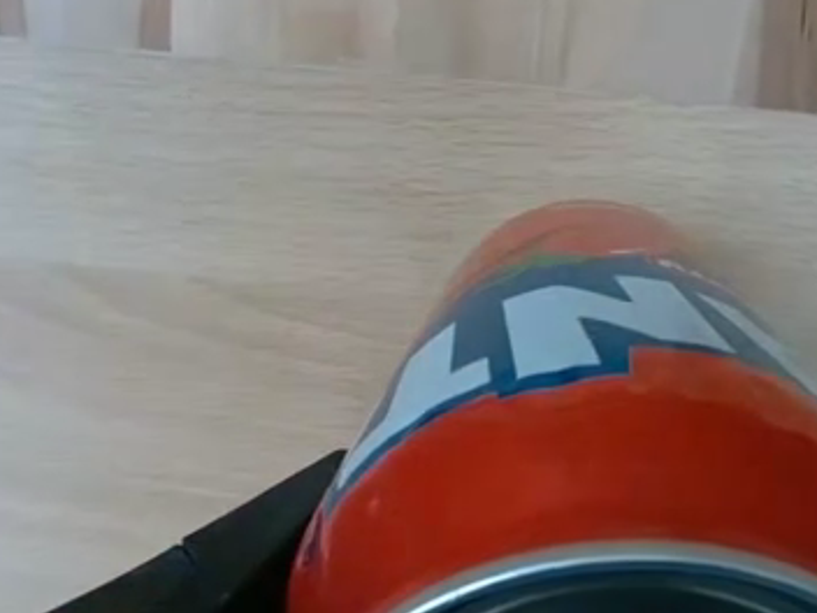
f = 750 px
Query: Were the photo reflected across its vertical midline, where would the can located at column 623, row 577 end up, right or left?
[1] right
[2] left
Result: 2
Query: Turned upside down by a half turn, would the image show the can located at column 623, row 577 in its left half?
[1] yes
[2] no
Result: 1
